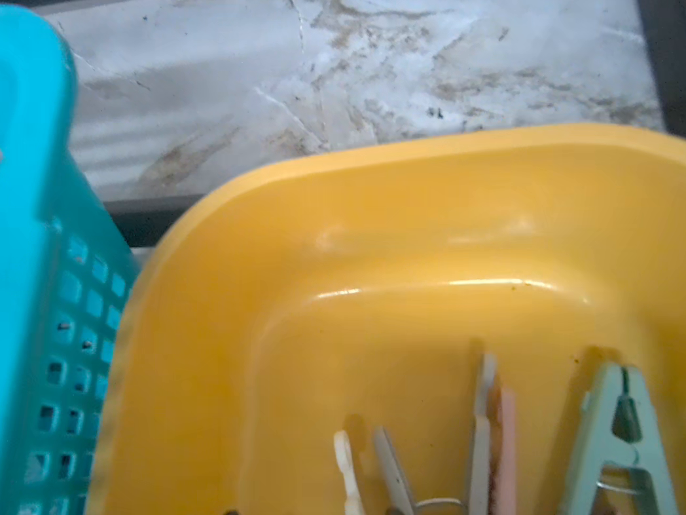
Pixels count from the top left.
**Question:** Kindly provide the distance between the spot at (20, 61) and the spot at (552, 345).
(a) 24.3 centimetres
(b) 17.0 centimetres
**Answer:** b

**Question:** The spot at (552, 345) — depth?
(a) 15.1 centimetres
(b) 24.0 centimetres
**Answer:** a

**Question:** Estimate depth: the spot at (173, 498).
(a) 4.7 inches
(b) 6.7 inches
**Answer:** a

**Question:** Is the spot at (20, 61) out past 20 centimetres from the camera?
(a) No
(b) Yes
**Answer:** a

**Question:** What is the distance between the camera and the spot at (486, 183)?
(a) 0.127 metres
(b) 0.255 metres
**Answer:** a

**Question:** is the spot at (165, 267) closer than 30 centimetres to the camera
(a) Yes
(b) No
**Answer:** a

